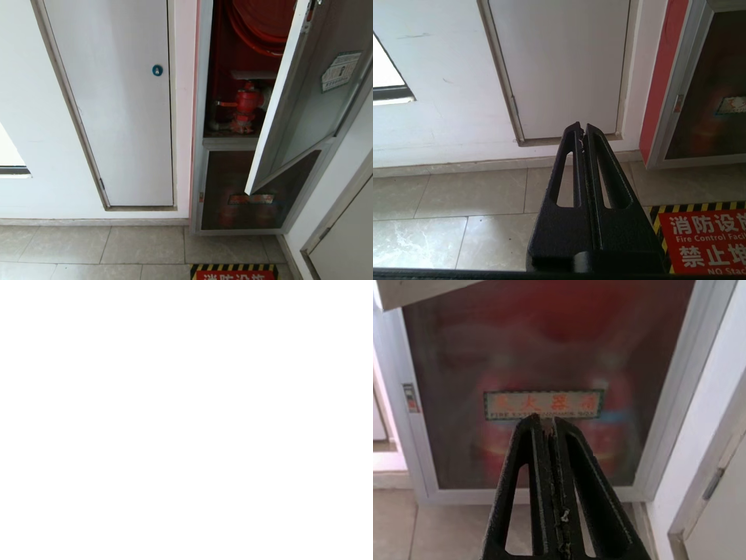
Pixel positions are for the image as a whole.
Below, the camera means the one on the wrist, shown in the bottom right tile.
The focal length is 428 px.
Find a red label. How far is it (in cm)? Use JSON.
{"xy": [543, 404], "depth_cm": 102.2}
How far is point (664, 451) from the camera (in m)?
1.146
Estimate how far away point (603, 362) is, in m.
0.933
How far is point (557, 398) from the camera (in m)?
1.007
